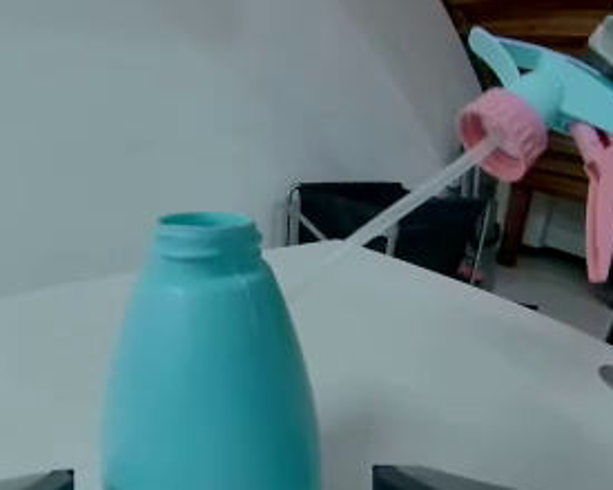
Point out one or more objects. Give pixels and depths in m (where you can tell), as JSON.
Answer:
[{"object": "thin clear dip tube", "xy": [411, 201]}, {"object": "teal bottle", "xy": [210, 417], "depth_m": 0.061}]

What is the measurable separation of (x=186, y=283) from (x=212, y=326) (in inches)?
0.41

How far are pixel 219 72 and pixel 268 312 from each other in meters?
1.295

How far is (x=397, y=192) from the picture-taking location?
187.8 centimetres

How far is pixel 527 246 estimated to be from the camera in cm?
360.6

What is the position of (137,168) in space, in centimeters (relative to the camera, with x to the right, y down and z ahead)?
(-54.8, -27.5, 103.0)

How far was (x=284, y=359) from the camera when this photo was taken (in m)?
0.074

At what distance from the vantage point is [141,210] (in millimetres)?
1069

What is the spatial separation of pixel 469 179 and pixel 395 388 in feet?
7.430

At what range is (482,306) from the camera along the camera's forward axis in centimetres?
42.7

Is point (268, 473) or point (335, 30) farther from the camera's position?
point (335, 30)

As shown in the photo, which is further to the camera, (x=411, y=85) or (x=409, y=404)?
(x=411, y=85)

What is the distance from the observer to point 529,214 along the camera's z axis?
11.272ft

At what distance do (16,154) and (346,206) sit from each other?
109.8 centimetres

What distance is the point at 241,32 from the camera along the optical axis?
1.178 m

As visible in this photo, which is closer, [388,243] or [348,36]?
[388,243]

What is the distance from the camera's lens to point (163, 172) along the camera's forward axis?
109.7 centimetres

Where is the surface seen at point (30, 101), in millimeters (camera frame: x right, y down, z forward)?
(-772, -466, 765)
